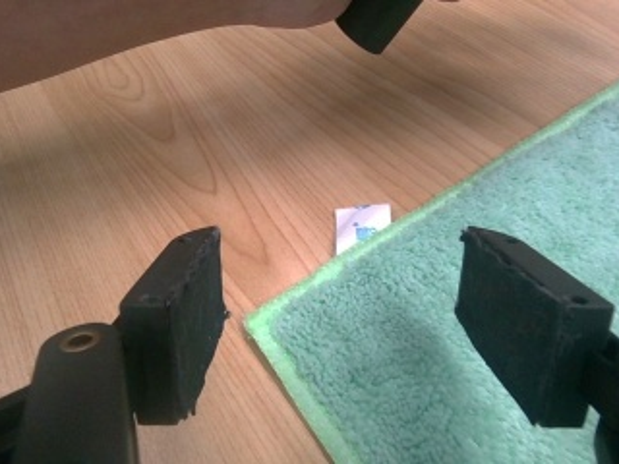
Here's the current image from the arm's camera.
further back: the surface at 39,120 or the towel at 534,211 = The surface at 39,120
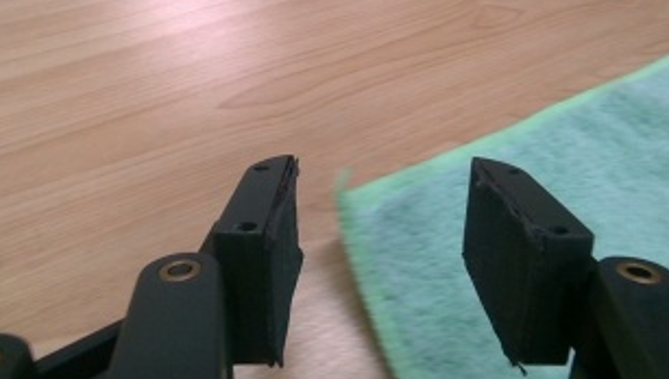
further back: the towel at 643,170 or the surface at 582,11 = The surface at 582,11
